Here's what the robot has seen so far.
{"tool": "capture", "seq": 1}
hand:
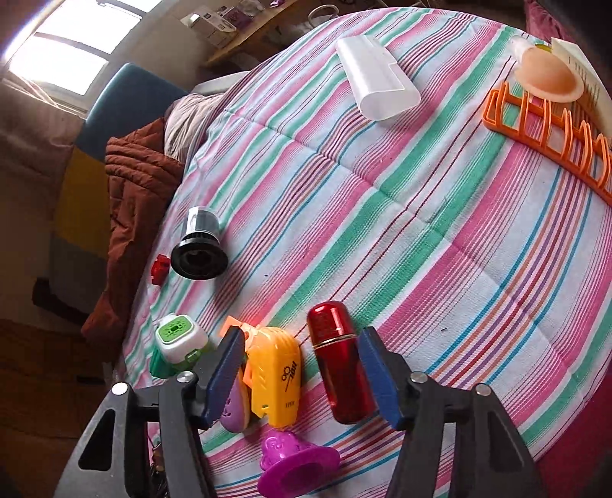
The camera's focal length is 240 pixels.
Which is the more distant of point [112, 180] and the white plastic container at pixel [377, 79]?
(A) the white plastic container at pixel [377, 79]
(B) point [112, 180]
B

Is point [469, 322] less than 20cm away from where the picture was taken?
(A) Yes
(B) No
A

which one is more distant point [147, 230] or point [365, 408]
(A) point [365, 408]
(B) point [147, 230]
B

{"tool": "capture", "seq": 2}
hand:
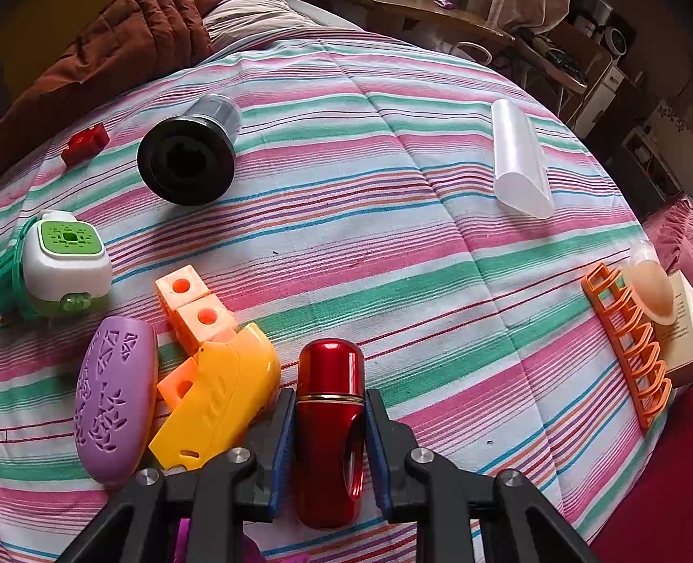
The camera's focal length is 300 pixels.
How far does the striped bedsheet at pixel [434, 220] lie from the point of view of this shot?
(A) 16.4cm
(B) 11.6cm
A

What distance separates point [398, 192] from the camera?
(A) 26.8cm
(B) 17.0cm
B

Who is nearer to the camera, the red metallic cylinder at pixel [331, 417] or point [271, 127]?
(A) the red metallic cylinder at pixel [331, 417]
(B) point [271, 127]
A

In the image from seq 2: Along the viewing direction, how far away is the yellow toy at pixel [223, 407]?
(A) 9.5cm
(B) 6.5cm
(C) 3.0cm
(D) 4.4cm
A

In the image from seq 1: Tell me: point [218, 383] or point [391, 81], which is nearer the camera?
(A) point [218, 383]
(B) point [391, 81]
A

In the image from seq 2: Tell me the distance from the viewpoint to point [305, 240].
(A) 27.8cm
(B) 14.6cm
B

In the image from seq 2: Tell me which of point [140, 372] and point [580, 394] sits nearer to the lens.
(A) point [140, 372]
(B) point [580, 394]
A

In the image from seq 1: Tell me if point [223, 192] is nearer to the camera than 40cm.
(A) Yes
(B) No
A

